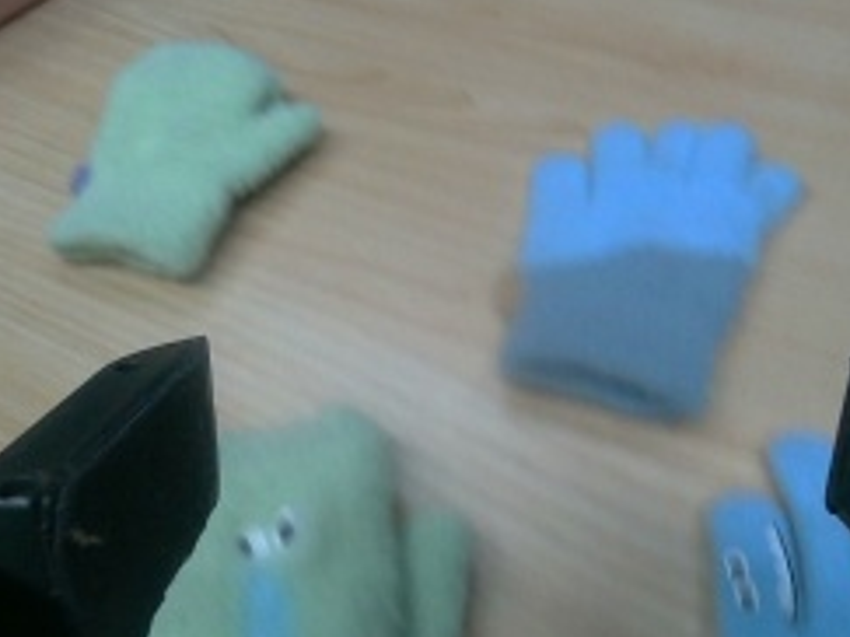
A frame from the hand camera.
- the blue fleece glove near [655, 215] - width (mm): 70
